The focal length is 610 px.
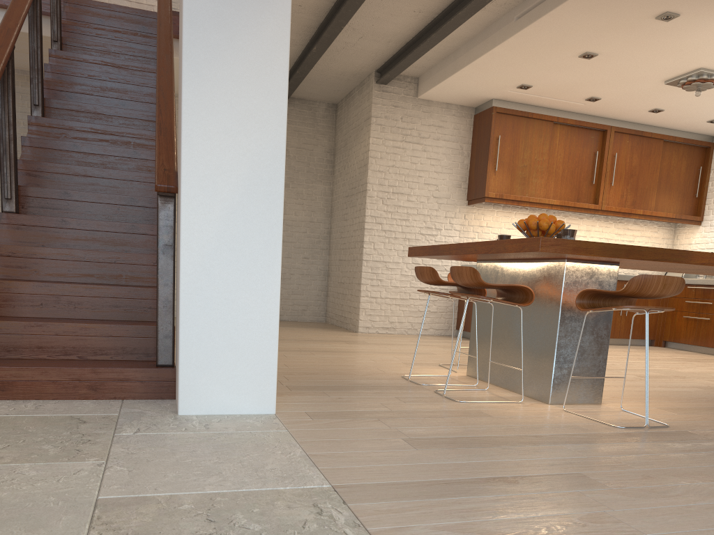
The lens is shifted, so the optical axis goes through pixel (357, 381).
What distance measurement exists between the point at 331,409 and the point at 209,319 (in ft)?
2.49

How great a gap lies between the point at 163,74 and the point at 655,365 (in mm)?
4979

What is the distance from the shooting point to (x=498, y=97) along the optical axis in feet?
22.9

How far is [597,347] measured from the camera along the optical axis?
360 cm

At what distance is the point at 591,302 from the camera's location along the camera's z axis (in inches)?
131

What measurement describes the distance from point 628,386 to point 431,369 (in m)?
1.45

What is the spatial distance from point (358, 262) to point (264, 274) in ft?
15.9

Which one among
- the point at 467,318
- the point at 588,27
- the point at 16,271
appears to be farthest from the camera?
the point at 467,318

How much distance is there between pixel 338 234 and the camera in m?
8.33

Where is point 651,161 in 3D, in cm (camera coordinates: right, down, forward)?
(380, -284, 785)

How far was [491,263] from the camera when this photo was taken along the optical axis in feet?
13.7

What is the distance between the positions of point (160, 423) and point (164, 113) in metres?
1.84

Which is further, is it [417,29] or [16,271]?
[417,29]

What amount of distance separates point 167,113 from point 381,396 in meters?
1.98

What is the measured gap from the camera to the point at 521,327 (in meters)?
3.51

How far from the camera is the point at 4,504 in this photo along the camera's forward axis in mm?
1651

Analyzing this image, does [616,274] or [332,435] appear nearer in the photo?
[332,435]

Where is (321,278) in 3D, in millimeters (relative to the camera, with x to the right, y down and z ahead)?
(-520, -1475, 8807)

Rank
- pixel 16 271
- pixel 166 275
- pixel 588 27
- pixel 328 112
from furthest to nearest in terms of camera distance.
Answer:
pixel 328 112 > pixel 588 27 > pixel 16 271 > pixel 166 275

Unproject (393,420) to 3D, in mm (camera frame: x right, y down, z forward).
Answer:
(176, 191, 2922)

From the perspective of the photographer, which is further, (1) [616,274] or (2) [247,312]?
(1) [616,274]

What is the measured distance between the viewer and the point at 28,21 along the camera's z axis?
4147mm

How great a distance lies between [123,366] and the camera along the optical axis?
3026 millimetres
